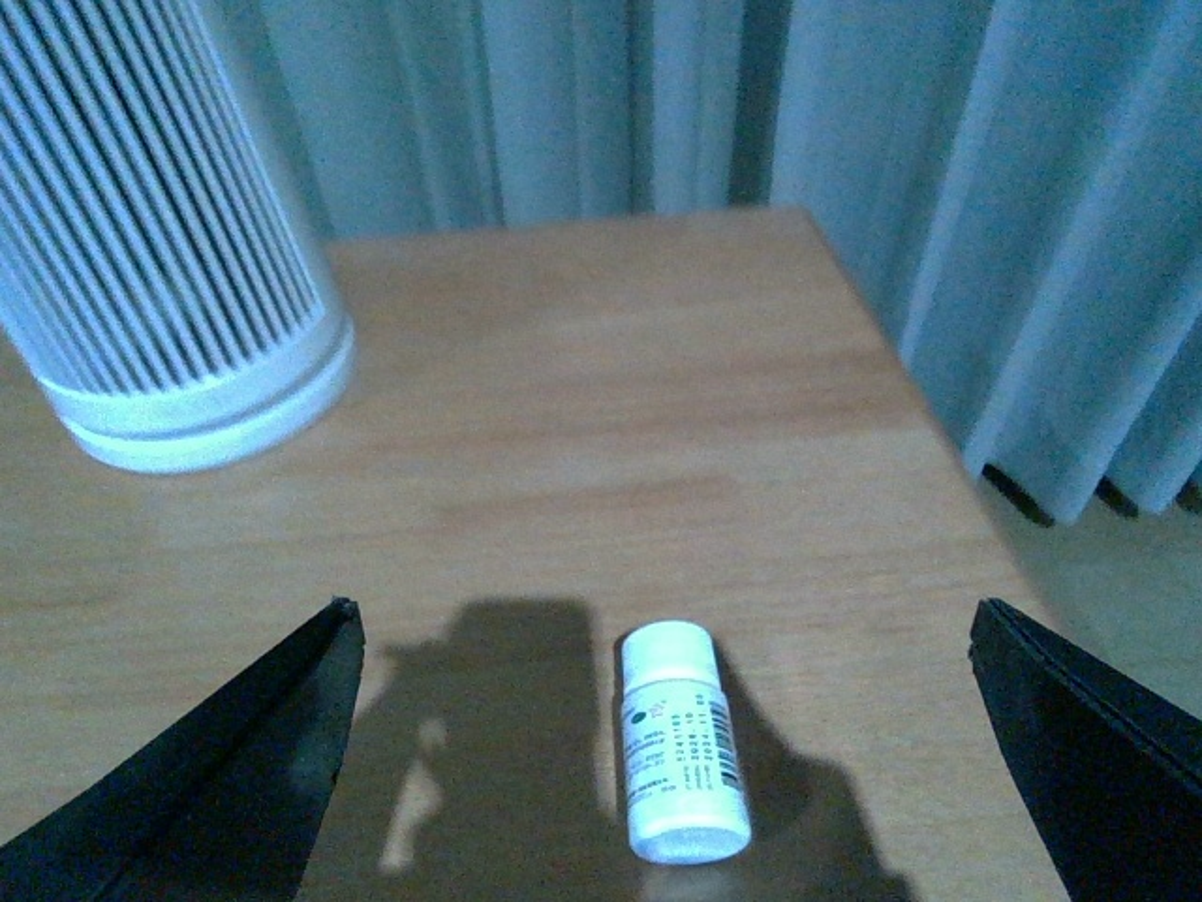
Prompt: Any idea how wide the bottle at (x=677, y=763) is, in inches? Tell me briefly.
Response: About 1.1 inches, judging by the image.

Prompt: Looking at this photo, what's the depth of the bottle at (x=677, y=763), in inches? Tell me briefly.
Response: It's 6.9 inches away.

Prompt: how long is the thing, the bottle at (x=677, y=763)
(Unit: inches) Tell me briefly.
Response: Estimated 2.3 inches.

